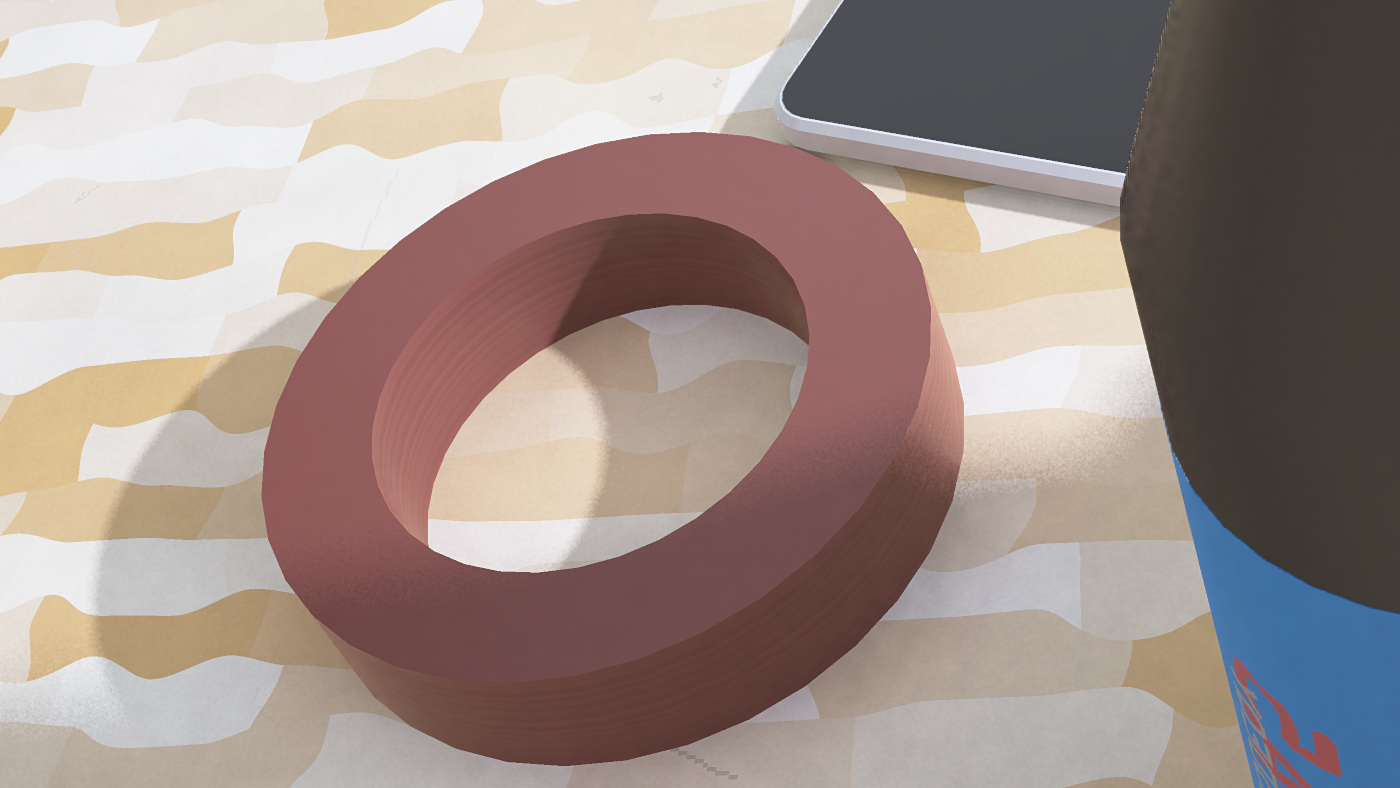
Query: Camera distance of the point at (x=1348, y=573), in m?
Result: around 0.190 m
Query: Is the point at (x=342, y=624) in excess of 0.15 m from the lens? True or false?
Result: true
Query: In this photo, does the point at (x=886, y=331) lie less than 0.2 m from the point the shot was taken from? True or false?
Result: false
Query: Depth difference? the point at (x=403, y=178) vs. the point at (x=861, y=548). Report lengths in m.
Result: around 0.118 m
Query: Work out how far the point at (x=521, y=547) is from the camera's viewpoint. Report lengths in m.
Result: around 0.383 m
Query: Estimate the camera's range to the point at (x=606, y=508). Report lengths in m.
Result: around 0.383 m
